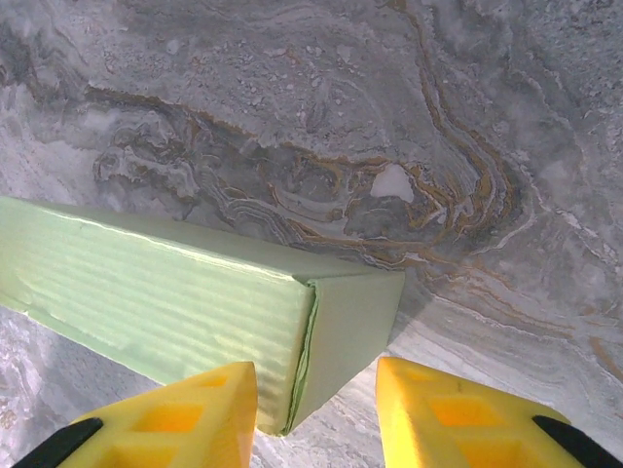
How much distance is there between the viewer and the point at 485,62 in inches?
6.75

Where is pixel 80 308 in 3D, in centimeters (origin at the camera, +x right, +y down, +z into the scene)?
(-8.1, 2.6, 13.1)

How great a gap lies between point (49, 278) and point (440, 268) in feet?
0.53

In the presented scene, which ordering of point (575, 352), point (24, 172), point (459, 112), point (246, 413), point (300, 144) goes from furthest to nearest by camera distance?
1. point (24, 172)
2. point (300, 144)
3. point (459, 112)
4. point (575, 352)
5. point (246, 413)

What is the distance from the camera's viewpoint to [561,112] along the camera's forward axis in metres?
0.16

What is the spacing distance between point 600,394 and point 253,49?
9.51 inches

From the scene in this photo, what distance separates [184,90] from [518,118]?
197mm

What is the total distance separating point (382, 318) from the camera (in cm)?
16.2

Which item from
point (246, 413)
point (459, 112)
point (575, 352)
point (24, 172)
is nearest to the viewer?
point (246, 413)

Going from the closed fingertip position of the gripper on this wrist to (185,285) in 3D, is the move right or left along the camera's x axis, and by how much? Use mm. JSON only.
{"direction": "left", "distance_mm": 39}

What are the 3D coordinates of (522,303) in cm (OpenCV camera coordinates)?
(9.0, 3.0, 16.2)

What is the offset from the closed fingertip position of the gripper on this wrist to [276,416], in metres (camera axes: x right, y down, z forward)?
(-0.010, 0.012, 0.006)

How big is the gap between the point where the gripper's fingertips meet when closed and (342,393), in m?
0.11

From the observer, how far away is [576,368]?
6.03 inches

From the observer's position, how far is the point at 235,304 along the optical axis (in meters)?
0.10

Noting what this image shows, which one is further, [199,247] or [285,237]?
[285,237]

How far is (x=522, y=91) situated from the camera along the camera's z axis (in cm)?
16.5

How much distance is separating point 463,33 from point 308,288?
5.97 inches

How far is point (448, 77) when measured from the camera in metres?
0.18

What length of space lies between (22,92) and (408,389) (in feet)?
1.31

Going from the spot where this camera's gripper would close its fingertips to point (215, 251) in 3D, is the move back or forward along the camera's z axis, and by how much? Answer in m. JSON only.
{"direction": "forward", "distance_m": 0.022}

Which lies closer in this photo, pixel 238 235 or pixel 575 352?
pixel 575 352

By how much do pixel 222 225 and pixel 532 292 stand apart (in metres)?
0.17

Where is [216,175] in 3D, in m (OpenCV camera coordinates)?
(-0.059, -0.037, 0.234)

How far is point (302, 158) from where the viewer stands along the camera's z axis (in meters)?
0.21

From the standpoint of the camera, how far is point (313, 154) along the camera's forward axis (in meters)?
0.21

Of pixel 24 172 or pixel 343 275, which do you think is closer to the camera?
pixel 343 275
